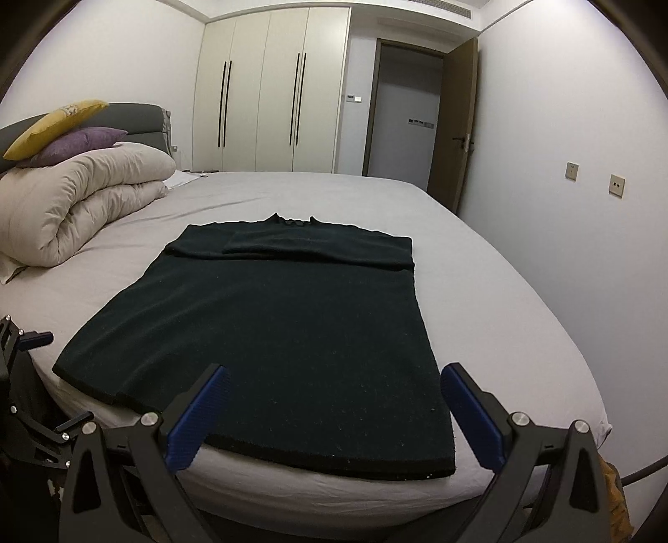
Say the depth of the surface at (245, 404). -> 0.6 ft
Kindly provide the distance between the surface at (215, 168) and the surface at (405, 93). -> 8.8 ft
Tell me the distance from the viewpoint to the surface at (211, 155). -> 6.9 ft
Checking: how far is the surface at (239, 386) from my camera right now? -> 0.7 ft
